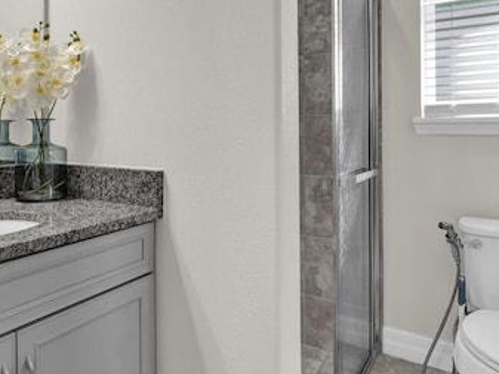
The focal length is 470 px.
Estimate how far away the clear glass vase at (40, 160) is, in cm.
157.3
